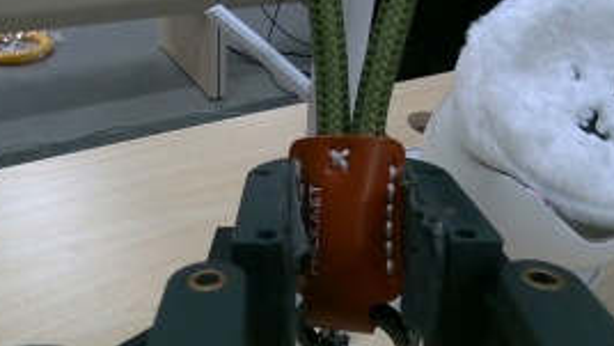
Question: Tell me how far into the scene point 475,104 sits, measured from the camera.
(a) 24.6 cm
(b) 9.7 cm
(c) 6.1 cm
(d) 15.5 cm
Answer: (a)

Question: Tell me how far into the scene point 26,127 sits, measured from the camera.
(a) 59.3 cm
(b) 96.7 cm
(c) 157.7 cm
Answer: (c)

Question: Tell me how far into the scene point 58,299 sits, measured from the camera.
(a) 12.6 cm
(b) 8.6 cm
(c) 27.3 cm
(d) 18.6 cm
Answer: (c)

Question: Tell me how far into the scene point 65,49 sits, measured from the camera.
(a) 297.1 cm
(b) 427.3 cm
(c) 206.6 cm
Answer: (c)

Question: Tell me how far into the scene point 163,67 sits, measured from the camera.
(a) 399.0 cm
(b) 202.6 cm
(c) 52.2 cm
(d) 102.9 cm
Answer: (b)

